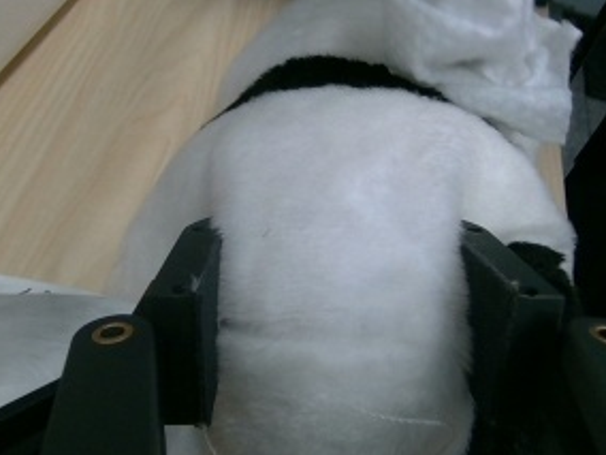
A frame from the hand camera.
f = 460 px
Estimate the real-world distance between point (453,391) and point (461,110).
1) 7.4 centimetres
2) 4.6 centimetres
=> 1)
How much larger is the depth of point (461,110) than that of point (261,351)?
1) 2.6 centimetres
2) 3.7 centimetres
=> 2)
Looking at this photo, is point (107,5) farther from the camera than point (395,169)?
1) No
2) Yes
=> 2)
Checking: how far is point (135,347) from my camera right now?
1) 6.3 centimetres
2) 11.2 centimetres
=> 1)
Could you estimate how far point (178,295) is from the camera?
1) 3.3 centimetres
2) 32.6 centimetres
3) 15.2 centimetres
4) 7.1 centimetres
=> 4)
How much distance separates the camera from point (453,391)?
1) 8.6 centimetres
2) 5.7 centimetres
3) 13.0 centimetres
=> 1)
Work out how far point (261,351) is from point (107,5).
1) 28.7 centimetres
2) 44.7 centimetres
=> 1)
